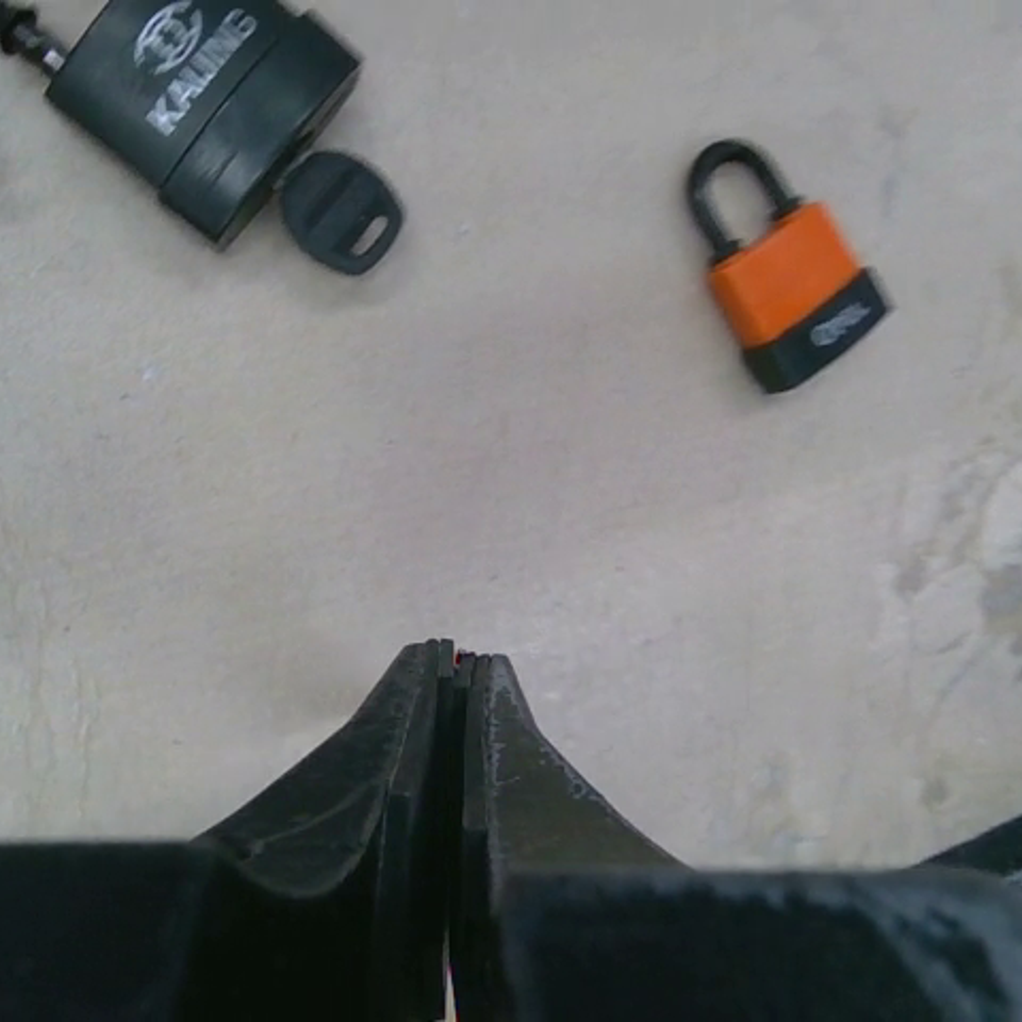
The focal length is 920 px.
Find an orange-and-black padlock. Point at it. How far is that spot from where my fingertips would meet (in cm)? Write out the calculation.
Where the fingertips would meet: pixel (458, 669), depth ≈ 14.8 cm
Orange-and-black padlock: pixel (797, 297), depth ≈ 26.7 cm
Forward = object depth − fingertip depth = 26.7 − 14.8 = 11.9 cm
Right of the fingertips ≈ 9.2 cm
Down from the fingertips ≈ -8.9 cm
Straight-line distance = √(forward² + right² + down²) = √(11.9² + 9.2² + (-8.9)²) = 17.5 cm
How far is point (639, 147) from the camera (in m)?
0.269
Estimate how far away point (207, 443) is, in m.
0.232
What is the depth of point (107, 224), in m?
0.220
